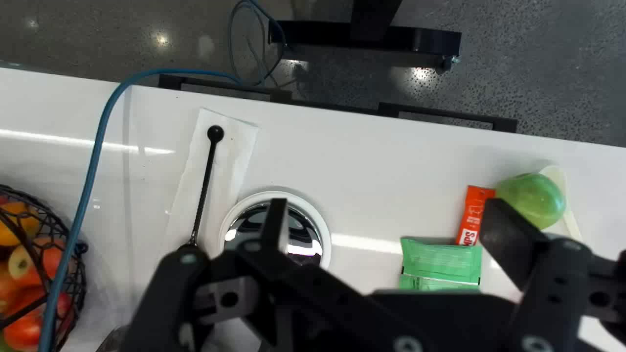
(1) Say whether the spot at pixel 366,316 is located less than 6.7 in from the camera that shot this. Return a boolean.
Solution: True
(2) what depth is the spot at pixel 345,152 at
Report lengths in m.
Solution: 0.467 m.
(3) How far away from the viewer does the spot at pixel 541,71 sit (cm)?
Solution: 123.2 cm.
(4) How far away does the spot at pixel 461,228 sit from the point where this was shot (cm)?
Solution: 46.0 cm.
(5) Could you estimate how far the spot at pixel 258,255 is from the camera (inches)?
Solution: 4.4 in.
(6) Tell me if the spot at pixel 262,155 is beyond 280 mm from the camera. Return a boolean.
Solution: True
